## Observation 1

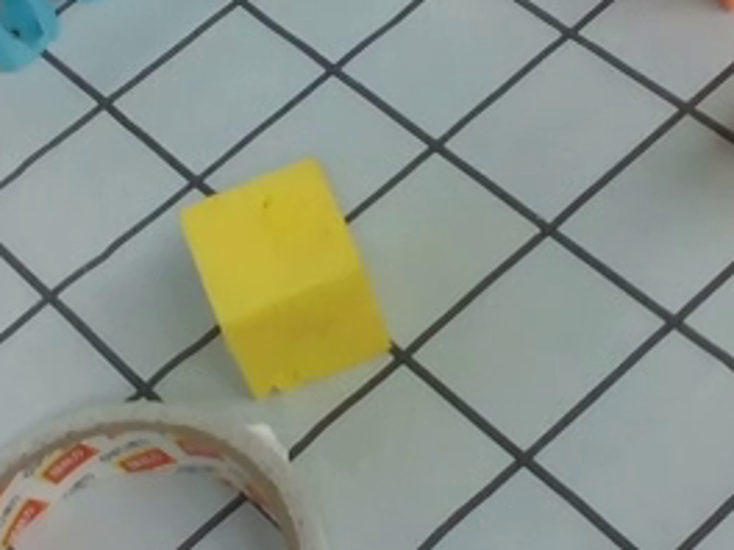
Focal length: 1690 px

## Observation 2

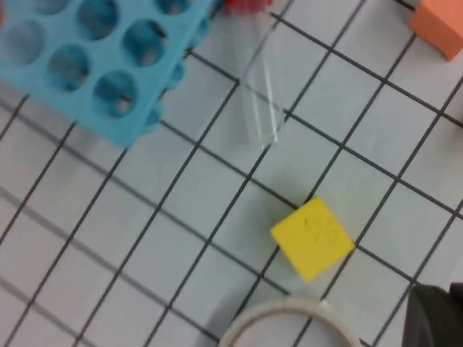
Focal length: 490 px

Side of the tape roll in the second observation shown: right.
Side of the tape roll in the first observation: left.
